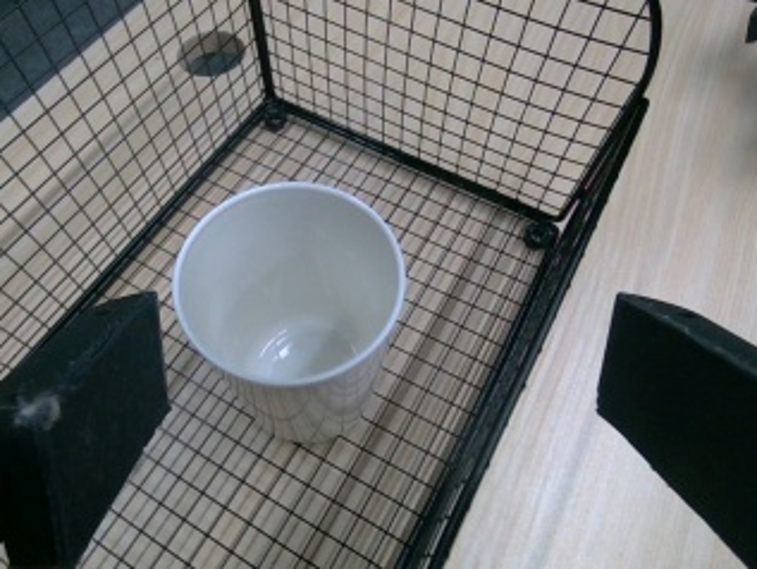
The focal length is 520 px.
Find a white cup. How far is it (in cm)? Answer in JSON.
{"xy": [290, 283], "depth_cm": 23.2}
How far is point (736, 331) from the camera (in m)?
0.271
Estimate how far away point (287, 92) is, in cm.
35.0
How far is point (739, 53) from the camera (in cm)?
37.0
